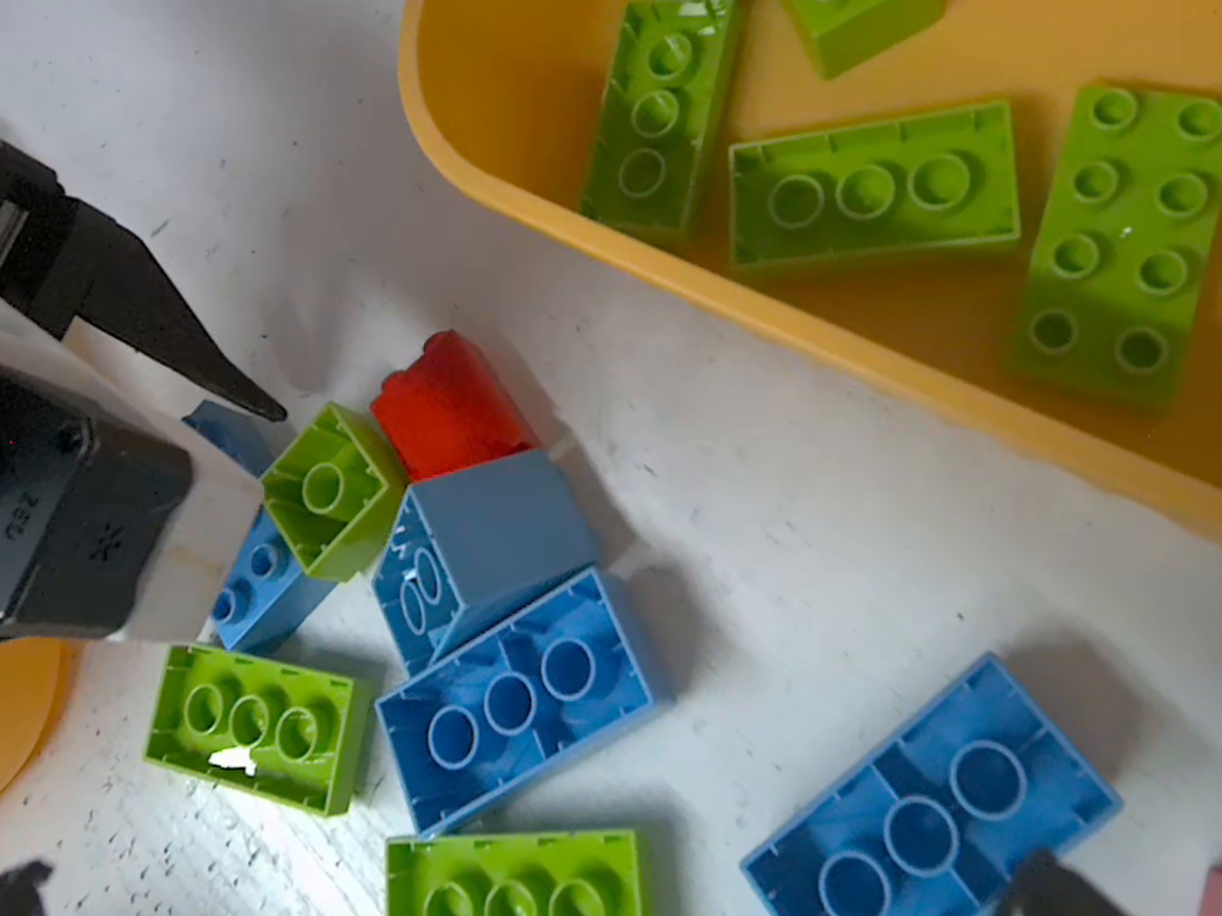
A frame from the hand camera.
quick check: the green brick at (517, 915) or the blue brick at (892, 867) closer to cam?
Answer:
the blue brick
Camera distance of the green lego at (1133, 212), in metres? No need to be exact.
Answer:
0.21 m
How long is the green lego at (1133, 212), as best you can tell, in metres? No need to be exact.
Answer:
0.06 m
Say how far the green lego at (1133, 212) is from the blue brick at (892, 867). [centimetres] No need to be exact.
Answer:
14 cm
